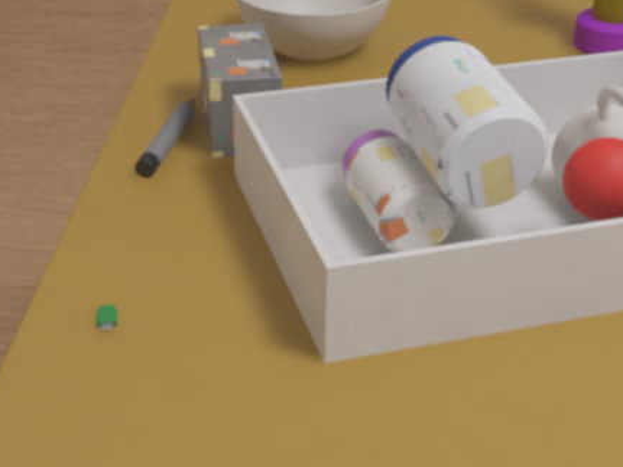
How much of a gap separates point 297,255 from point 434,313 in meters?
0.102

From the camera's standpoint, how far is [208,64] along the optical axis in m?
0.924

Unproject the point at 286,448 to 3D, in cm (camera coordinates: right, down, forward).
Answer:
(-1.5, 12.8, 63.1)

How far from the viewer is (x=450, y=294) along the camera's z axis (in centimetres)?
69.9

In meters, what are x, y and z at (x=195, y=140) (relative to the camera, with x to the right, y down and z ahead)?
(-0.105, -0.084, 0.963)

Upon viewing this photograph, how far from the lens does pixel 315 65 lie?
110.9 centimetres

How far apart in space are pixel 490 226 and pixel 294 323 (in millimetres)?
198

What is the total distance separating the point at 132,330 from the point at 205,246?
114 millimetres

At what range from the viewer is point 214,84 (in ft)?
2.946

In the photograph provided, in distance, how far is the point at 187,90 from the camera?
1054 mm

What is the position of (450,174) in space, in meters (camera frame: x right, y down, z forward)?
(0.097, -0.041, 0.744)

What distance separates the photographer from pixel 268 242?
81.8 cm

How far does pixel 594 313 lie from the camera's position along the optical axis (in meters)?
0.746

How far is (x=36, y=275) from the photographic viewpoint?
215.9 centimetres

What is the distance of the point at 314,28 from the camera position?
3.463 ft
